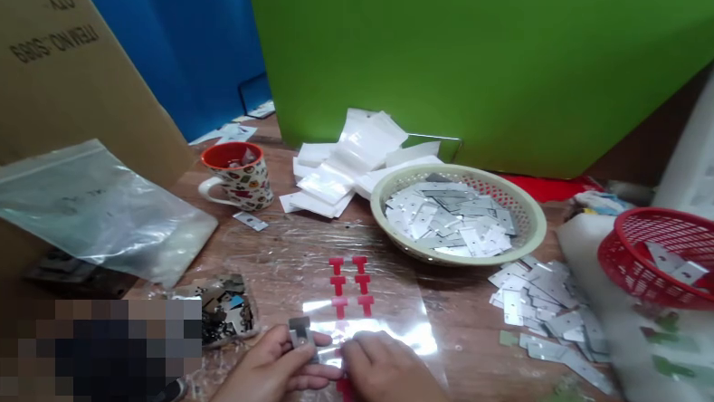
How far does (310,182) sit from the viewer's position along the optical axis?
0.49 meters

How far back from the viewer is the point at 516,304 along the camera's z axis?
351 millimetres

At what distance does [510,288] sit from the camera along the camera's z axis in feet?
1.22

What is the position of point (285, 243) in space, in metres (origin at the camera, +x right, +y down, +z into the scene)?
(-0.107, 0.087, 0.422)

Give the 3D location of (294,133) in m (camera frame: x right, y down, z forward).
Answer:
(-0.118, -0.165, 0.579)

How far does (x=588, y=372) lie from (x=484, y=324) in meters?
0.12

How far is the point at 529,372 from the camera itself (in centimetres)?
28.2

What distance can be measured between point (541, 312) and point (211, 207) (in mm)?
528

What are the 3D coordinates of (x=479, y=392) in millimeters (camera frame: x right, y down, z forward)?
(132, 273, 266)

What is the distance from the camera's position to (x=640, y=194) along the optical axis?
53.5cm

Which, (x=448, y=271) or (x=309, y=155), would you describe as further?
(x=309, y=155)

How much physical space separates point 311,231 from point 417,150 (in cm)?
27.7

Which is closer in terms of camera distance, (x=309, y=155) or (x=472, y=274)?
(x=472, y=274)

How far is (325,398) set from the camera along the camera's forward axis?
0.26m

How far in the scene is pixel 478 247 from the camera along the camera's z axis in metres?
0.37

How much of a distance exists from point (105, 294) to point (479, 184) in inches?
21.49

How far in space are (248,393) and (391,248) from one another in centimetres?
28.7

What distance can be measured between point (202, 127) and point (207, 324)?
54.9cm

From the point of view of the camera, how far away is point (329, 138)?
0.60m

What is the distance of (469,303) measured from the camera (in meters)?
0.35

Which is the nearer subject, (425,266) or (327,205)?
(425,266)

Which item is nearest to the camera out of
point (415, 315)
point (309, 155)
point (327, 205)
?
point (415, 315)

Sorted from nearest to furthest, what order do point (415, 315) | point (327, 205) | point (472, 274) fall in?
point (415, 315)
point (472, 274)
point (327, 205)
